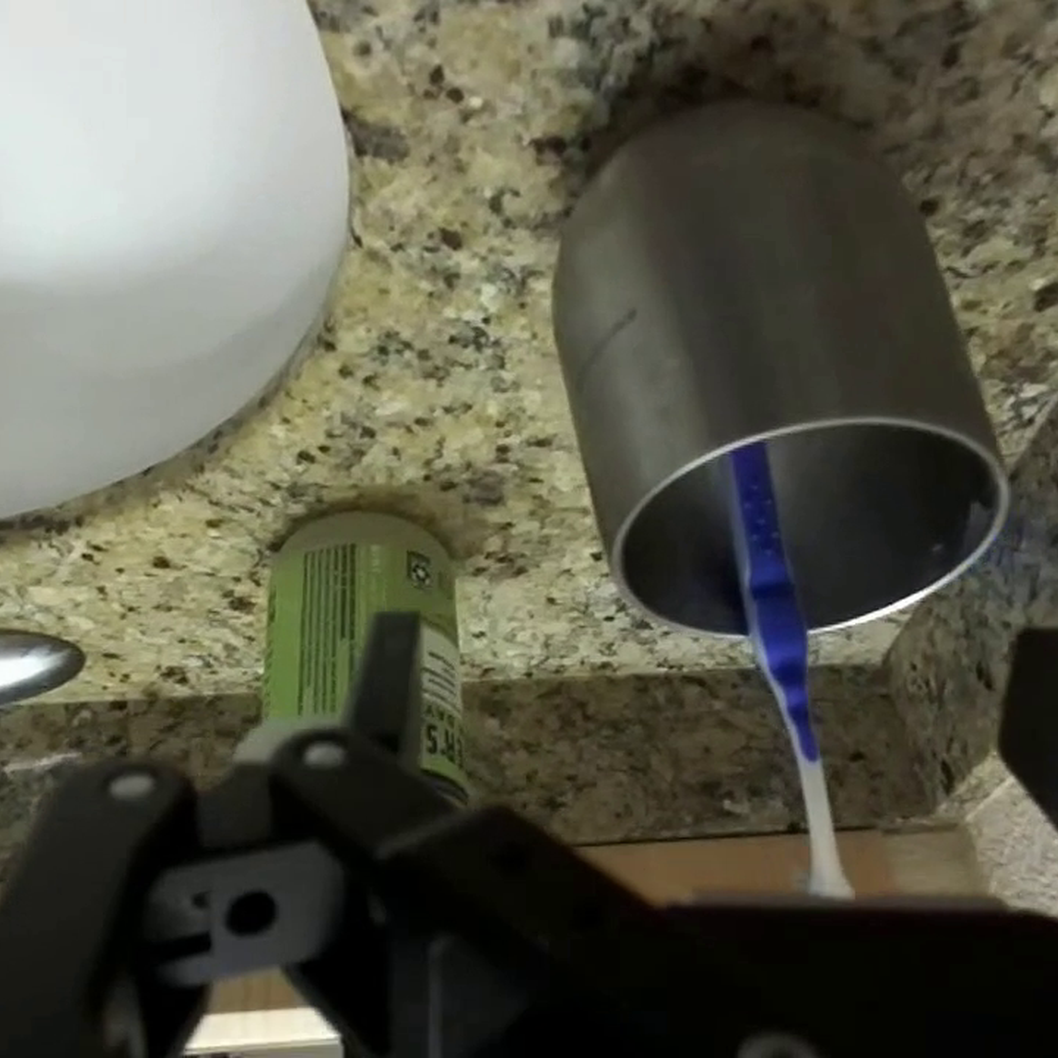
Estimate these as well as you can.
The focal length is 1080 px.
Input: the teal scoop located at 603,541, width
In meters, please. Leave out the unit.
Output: not in this picture
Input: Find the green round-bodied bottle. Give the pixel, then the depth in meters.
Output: 321,617, 0.36 metres
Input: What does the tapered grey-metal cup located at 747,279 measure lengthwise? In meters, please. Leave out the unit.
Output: 0.13
